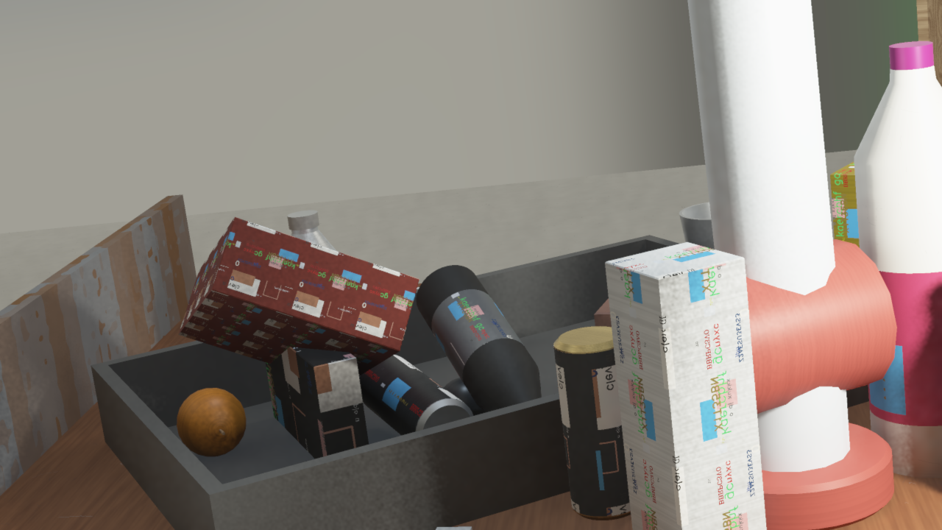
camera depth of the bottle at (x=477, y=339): 129 cm
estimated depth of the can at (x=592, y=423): 111 cm
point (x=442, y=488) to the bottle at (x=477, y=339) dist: 18 cm
